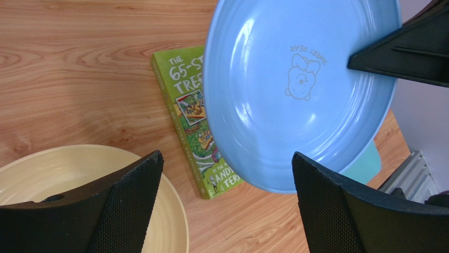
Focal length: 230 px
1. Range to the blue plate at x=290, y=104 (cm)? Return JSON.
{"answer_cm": 19.1}
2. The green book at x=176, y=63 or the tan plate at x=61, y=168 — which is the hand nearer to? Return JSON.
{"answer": "tan plate"}
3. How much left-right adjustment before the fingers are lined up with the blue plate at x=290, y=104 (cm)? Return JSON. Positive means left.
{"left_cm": -5.3}
